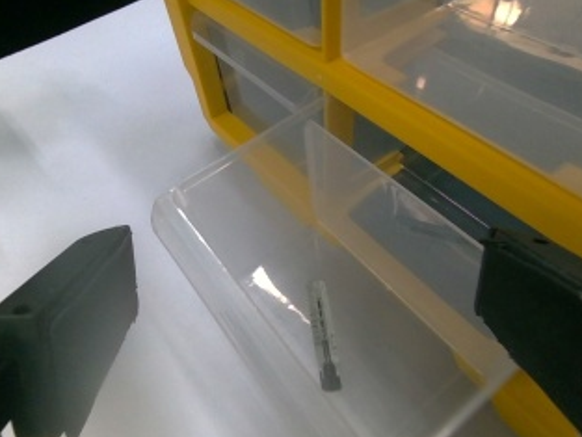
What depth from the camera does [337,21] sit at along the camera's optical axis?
15.3 centimetres

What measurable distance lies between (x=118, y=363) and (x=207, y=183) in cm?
12.8

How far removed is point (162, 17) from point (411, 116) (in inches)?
16.57

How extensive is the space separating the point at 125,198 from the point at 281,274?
5.38 inches

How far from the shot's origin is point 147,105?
0.361 m

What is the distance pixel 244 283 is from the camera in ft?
0.798

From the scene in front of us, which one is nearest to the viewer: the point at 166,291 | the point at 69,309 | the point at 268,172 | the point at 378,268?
the point at 69,309

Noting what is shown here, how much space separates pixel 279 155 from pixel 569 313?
0.131 meters

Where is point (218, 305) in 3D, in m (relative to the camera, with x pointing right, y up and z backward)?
(-0.023, -0.028, -0.129)

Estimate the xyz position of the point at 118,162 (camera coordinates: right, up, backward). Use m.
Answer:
(-0.140, 0.045, -0.318)

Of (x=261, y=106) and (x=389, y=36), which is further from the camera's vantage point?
(x=261, y=106)

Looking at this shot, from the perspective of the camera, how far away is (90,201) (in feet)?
0.970

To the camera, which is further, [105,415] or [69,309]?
[105,415]

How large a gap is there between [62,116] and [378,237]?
0.325 m

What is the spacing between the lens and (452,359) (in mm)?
206

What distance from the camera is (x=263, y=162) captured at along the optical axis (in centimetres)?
17.8

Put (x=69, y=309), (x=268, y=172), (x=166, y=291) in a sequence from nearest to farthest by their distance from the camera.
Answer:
(x=69, y=309) → (x=268, y=172) → (x=166, y=291)

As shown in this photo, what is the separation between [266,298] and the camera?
0.774ft

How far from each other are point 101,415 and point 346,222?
16.2 centimetres

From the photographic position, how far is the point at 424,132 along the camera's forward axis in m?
0.139

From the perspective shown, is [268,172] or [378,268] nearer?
[268,172]

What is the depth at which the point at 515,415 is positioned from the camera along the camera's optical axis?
176mm

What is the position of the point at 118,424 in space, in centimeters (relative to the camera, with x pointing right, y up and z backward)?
(-8.9, -10.6, -20.1)
